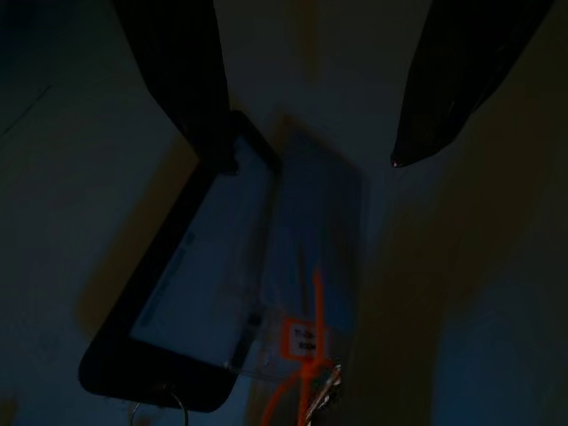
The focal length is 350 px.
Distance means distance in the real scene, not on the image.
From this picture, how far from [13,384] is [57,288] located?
33mm

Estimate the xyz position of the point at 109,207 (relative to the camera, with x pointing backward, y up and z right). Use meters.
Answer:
(-0.141, 0.001, -0.072)

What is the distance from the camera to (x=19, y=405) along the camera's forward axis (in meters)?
0.120

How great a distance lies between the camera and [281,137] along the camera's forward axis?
0.195 metres

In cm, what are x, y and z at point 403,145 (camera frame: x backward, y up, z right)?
(-9.7, 1.8, 3.2)

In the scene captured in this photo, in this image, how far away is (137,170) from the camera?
0.485 ft

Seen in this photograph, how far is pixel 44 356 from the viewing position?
0.124 m

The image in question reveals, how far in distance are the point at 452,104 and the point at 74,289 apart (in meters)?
0.139

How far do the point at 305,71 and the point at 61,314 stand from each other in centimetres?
17.6

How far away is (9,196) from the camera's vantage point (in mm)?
127

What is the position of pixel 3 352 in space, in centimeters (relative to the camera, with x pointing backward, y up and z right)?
(-11.9, -4.9, -9.7)

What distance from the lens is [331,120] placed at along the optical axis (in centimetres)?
21.9

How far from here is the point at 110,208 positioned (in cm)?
14.1

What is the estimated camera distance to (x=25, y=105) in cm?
13.2

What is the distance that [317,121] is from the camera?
21.2 centimetres
